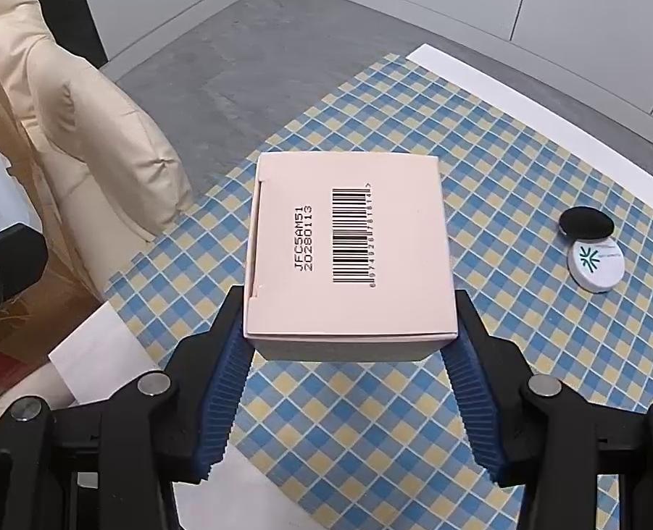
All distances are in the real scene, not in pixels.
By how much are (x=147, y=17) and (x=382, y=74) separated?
1002 millimetres

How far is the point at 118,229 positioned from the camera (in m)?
0.436

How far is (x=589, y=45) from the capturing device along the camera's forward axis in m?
0.931

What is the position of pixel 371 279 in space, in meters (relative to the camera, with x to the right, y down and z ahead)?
(0.010, 0.004, 0.104)

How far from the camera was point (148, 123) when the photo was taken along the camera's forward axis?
1.183ft

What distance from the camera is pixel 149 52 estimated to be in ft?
3.905

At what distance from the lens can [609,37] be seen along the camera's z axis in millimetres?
871

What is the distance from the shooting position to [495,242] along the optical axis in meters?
0.371

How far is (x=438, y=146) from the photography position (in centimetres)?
42.0

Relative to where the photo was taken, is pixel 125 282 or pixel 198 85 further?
pixel 198 85

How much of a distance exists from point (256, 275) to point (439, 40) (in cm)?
134.6

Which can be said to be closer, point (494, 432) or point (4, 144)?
point (494, 432)

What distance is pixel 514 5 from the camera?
984 mm

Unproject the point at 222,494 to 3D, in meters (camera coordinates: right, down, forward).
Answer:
(-0.074, 0.167, 0.283)

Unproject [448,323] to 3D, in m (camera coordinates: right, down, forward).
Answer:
(0.028, 0.014, 0.101)

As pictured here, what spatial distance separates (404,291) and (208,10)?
1.496 metres

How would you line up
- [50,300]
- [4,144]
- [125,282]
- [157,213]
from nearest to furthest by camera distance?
[4,144], [50,300], [125,282], [157,213]

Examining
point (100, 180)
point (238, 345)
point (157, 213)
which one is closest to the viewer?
point (238, 345)

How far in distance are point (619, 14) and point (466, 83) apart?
77.0cm

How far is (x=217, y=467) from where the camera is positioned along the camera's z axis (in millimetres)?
292

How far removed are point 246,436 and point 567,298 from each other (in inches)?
11.04

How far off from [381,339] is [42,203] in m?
0.348

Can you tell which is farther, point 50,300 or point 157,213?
point 157,213
